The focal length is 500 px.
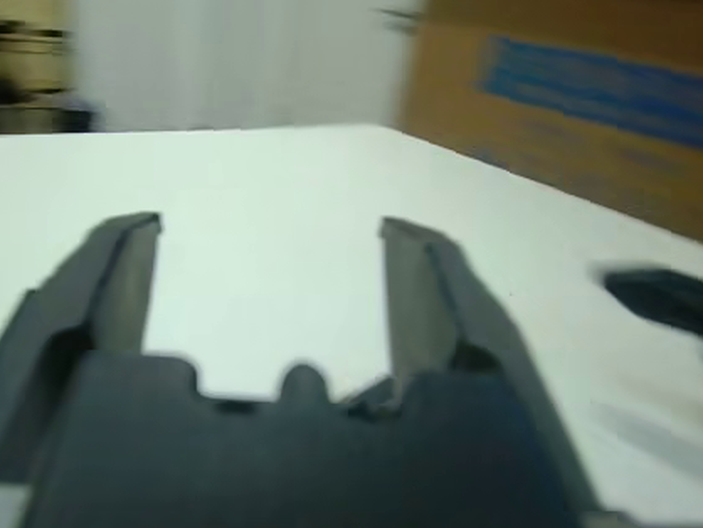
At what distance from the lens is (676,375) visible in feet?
1.339

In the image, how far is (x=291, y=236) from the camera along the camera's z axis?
46.0 centimetres

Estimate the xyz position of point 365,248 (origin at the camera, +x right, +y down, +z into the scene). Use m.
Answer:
(0.013, -0.015, 0.479)

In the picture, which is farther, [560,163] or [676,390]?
[560,163]

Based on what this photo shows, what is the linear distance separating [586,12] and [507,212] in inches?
12.06

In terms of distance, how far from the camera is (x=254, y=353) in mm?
297

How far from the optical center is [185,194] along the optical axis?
1.604 feet

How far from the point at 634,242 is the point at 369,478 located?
2.358 feet

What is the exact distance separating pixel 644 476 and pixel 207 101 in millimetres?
2246

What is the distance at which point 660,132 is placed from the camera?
0.716 m

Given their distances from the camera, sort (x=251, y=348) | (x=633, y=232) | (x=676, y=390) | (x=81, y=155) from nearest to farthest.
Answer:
1. (x=251, y=348)
2. (x=676, y=390)
3. (x=81, y=155)
4. (x=633, y=232)

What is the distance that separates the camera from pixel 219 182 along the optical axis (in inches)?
21.34

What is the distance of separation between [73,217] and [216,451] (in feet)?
1.356

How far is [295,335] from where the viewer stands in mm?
326

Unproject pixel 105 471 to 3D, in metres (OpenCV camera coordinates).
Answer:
(-0.023, 0.020, 0.043)

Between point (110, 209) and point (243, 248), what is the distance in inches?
5.06

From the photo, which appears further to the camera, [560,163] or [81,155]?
[560,163]

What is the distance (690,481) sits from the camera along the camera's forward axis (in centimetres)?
30.4

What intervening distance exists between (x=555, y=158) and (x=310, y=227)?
47.9 centimetres

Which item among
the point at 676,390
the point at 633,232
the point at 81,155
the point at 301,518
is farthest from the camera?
the point at 633,232

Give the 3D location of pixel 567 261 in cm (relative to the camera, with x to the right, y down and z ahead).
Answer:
(22.2, -0.2, 56.7)

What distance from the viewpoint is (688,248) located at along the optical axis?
712 millimetres

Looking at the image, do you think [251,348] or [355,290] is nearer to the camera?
[251,348]
